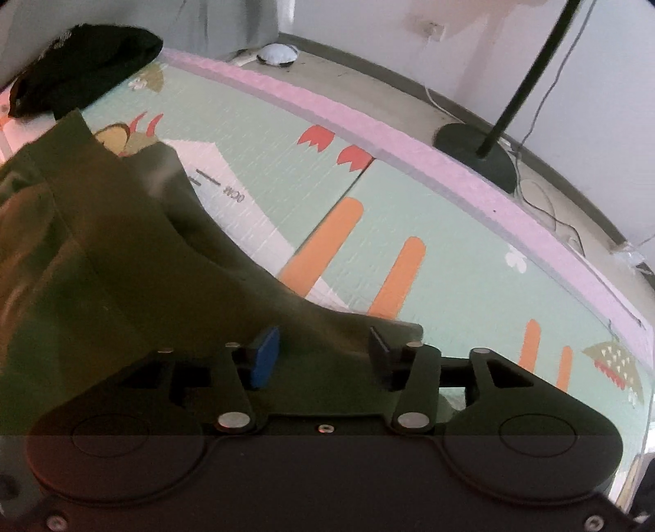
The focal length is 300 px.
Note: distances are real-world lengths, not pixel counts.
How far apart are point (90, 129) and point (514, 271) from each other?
1.540 feet

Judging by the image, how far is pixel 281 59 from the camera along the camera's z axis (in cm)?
97.6

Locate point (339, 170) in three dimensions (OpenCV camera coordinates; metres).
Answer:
(0.008, -0.085, 0.258)

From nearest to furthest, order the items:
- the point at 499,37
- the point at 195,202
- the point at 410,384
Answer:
the point at 410,384 → the point at 195,202 → the point at 499,37

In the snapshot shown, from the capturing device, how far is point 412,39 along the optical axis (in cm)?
80.4

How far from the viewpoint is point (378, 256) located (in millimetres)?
227

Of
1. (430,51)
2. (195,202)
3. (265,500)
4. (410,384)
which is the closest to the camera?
(265,500)

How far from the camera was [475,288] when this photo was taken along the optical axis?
0.761 ft

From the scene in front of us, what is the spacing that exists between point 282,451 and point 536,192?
1.204m

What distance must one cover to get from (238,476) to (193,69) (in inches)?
16.78

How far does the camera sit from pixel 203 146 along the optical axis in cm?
24.6

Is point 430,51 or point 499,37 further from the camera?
point 430,51

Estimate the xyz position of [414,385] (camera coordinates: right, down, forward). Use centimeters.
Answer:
(2.1, 3.0, 7.2)

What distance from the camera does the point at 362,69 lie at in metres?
1.009

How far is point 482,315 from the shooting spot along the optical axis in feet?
0.730

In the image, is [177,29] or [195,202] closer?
[195,202]

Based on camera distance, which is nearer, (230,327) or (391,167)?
(230,327)

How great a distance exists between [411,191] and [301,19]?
3.741 ft

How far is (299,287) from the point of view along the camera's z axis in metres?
0.206

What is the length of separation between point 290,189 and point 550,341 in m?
0.270

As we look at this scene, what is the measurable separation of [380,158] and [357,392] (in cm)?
21.2

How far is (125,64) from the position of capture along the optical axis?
291mm

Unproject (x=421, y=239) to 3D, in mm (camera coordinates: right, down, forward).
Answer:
(74, -23, 242)
